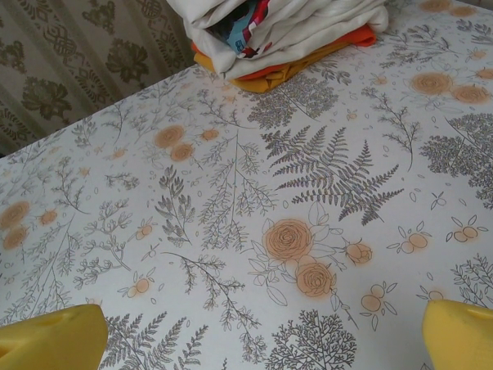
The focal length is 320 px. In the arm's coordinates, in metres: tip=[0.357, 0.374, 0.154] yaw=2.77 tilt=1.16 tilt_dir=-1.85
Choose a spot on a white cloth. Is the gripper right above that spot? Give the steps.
White cloth: pixel (297, 26)
Going straight down, the gripper lands: below the image
Gap right in the image: about 0.030 m
Gap up in the image: about 0.342 m
Image right, in the arm's axes = (cos(yaw), sin(yaw)) = (cos(2.77), sin(2.77)) = (-0.932, 0.363)
Image up, in the arm's axes = (-sin(yaw), cos(yaw)) = (-0.363, -0.932)
Move = gap right * image right + gap up * image up = 0.030 * (-0.932, 0.363) + 0.342 * (-0.363, -0.932) = (-0.152, -0.308) m
Target = tip + move = (0.357, 0.374) + (-0.152, -0.308) = (0.205, 0.066) m
Length of the move = sqrt((-0.152)^2 + (-0.308)^2) = 0.343 m
Lined up (within 0.02 m)? 0.343 >= 0.02, so no
